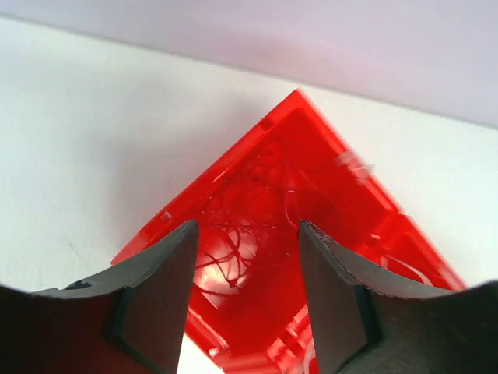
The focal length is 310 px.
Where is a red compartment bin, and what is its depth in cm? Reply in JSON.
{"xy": [291, 171], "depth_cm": 27.7}
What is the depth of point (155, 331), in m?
0.09
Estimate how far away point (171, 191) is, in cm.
26.2
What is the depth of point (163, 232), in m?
0.19
